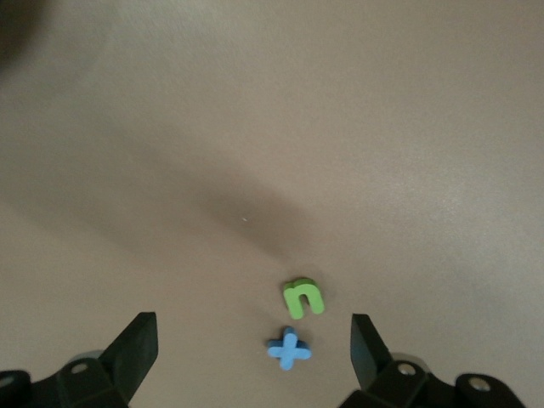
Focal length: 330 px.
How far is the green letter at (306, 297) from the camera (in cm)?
22.0
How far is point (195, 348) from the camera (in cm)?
23.9
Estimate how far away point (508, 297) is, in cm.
22.2
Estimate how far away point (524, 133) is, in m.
0.196
